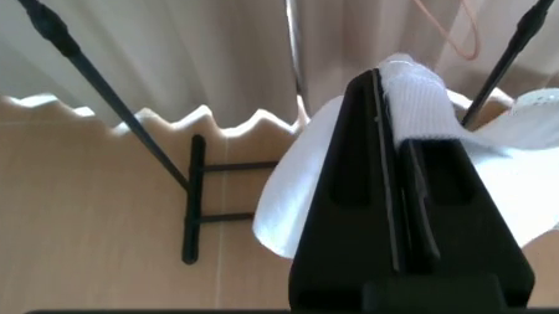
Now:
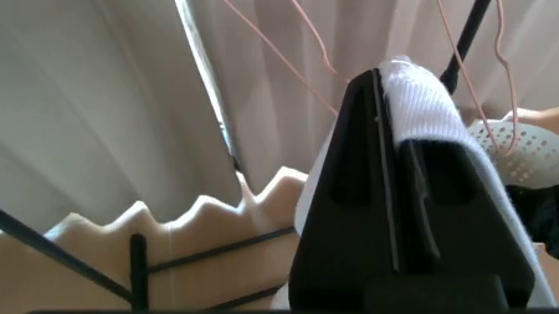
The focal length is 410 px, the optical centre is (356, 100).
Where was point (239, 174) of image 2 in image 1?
[298, 97]
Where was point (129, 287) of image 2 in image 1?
[187, 178]
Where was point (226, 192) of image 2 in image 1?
[284, 111]
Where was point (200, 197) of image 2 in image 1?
[259, 112]
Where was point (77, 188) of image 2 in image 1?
[154, 79]
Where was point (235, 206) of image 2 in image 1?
[290, 125]
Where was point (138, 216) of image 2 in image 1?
[202, 119]
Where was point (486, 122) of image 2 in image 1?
[558, 87]
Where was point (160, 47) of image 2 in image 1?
out of view
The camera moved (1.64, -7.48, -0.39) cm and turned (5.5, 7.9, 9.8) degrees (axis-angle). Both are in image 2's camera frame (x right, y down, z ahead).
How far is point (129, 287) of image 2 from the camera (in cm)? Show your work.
In image 1: (187, 178)
Lens distortion: small
Corrected for the turn = (187, 178) rotated by (-5.5, -7.9, -9.8) degrees = (132, 262)
Shift in y = 262 − 287 = -25 px
Pixels from centre = 262 − 100 = 162 px
Depth = (focal length × move down − pixels from centre × move ahead) ÷ shift = (410 × (-7.48) − 162 × (-0.39)) ÷ (-25) = (-3066.8 − (-63.18)) ÷ (-25) = -3003.62 ÷ (-25) = 120.1 cm
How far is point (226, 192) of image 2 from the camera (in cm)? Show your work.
In image 1: (284, 111)
Lens distortion: small
Corrected for the turn = (284, 111) rotated by (-5.5, -7.9, -9.8) degrees = (230, 169)
Shift in y = 169 − 192 = -23 px
Pixels from centre = 169 − 100 = 69 px
Depth = (focal length × move down − pixels from centre × move ahead) ÷ shift = (410 × (-7.48) − 69 × (-0.39)) ÷ (-23) = (-3066.8 − (-26.91)) ÷ (-23) = -3039.89 ÷ (-23) = 132.2 cm
